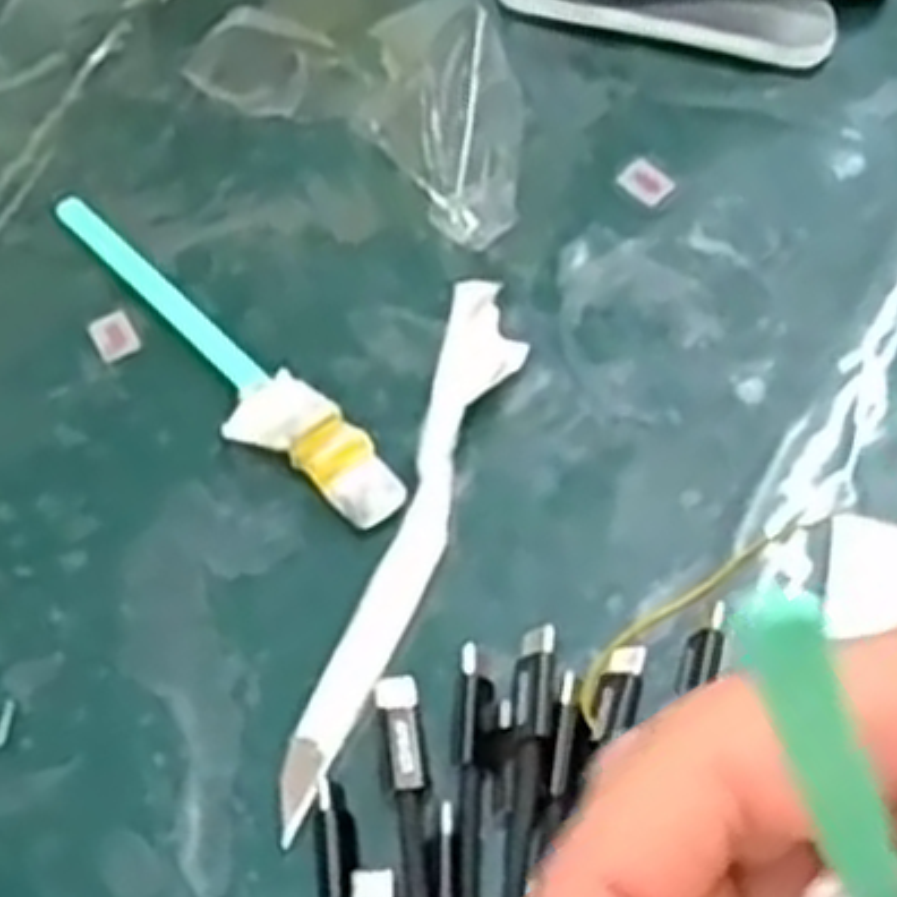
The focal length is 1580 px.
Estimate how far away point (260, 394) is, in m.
0.35
